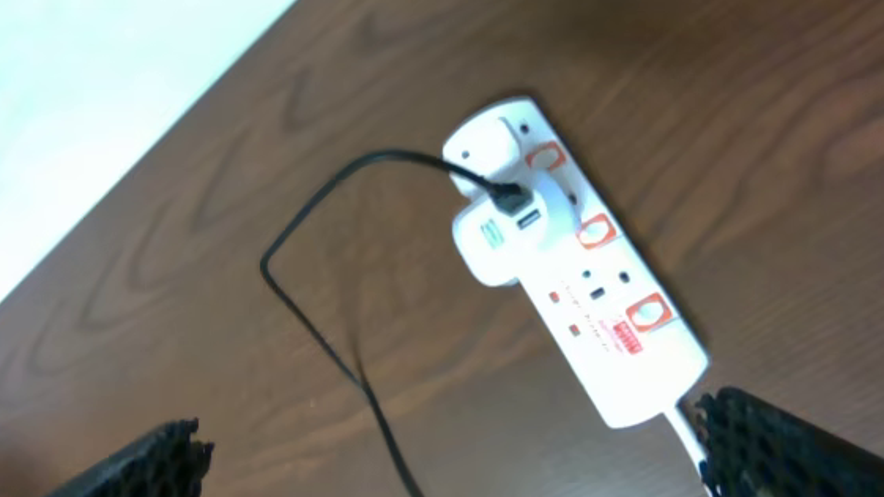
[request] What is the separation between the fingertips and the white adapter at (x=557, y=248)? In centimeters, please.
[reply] Roughly 21.9cm
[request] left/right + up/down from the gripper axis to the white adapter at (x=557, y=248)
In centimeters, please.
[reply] Right 7.1cm, then down 4.7cm
